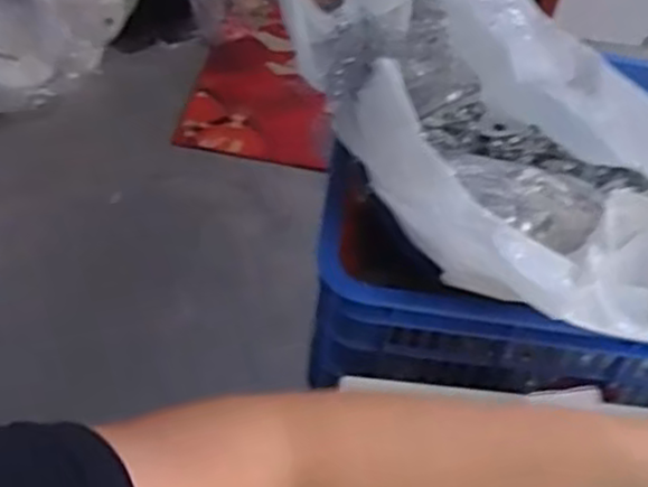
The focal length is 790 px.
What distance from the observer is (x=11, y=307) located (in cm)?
170.6

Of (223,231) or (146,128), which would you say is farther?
(146,128)

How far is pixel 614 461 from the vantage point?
15.93 inches

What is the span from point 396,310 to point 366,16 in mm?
257

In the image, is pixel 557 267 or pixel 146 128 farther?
pixel 146 128

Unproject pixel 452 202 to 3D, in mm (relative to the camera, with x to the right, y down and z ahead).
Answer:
(83, -27, 504)

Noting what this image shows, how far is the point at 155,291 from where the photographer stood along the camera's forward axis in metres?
1.756

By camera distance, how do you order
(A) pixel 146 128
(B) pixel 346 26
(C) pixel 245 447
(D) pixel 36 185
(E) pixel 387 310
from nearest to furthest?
(C) pixel 245 447, (E) pixel 387 310, (B) pixel 346 26, (D) pixel 36 185, (A) pixel 146 128

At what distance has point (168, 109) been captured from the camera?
6.325ft

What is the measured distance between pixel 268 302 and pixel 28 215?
1.756ft

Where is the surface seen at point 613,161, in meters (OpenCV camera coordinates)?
(0.204, -0.058, 0.545)

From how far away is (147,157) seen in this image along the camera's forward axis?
188.6 cm

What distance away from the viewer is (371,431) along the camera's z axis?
39.3 centimetres

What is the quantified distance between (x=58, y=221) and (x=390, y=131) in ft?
4.099

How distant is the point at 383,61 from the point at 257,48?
157.0cm

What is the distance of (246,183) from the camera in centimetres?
175.3

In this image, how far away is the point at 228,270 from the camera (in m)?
1.739

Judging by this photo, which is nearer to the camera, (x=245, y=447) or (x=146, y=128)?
(x=245, y=447)

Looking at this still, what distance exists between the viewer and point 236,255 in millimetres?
1730

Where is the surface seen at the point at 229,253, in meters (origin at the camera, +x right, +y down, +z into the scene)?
(-0.205, 0.021, 1.729)

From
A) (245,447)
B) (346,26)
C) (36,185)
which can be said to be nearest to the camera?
(245,447)

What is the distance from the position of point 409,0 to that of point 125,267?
46.95 inches

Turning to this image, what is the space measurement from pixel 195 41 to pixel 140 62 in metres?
0.156
